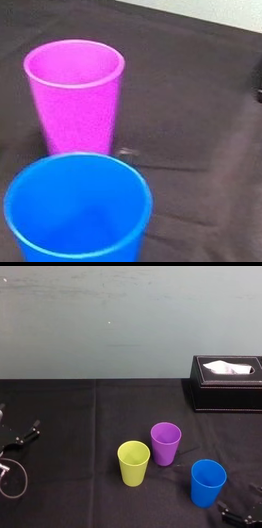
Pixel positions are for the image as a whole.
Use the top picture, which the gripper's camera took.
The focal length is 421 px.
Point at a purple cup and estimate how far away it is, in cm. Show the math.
Pixel: (75, 97)
Opposite edges: (33, 96), (118, 96)
Span in the image = 118 - 33 = 85 px
Actual span: about 5.5 cm
Distance from the camera = focal length * actual span / span in the image = 421 * 5.5 / 85 = 27.2 cm
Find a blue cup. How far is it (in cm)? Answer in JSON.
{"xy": [78, 242], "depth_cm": 24.7}
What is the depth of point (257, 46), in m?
0.47
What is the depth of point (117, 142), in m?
0.35
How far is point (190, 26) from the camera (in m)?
0.50
